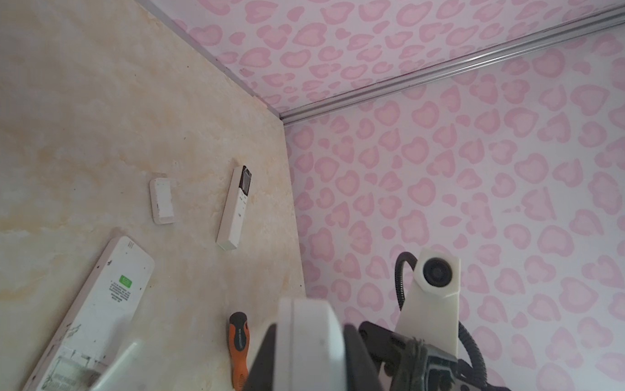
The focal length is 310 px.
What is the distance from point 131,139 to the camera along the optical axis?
0.370 metres

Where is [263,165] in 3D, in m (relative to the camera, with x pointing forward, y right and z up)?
(0.718, -0.117, 0.069)

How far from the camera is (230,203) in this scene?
0.534m

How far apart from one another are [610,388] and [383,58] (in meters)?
0.851

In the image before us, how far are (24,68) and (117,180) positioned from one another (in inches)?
4.94

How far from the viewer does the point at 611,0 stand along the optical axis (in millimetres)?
676

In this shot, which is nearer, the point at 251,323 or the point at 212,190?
the point at 212,190

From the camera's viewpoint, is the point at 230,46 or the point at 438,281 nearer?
the point at 438,281

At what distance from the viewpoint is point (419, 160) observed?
0.849 meters

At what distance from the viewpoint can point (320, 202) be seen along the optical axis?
92.6cm

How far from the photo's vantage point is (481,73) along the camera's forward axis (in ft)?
2.650

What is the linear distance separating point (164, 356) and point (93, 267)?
0.134 metres

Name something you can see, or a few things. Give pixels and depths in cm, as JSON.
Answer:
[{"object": "small white cover", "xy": [163, 200], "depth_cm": 39.9}, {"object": "white remote control", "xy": [310, 367], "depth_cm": 6.9}, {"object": "orange-handled screwdriver", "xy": [239, 343], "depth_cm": 47.7}, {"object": "slim white remote", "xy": [234, 209], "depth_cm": 52.6}]

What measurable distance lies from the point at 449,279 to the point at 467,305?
642 mm

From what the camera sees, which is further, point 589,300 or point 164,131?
point 589,300

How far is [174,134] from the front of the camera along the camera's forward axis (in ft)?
1.457

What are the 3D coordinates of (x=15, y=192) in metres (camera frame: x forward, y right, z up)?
(0.252, -0.246, 0.003)

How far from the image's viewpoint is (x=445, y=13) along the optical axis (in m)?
0.627
